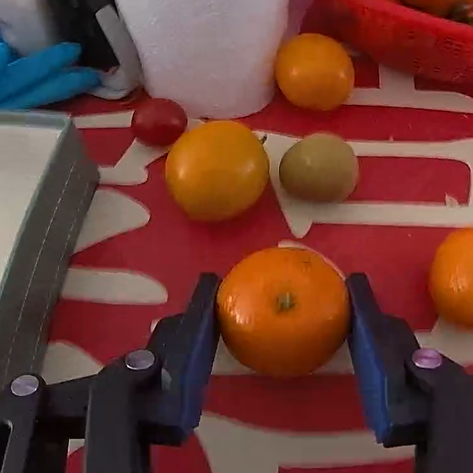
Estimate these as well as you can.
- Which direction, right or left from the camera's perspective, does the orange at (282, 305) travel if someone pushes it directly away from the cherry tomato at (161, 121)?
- right
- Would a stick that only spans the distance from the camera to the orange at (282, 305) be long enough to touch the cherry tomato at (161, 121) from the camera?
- no
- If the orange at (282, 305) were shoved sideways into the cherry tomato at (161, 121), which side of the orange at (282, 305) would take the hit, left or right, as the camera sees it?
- left
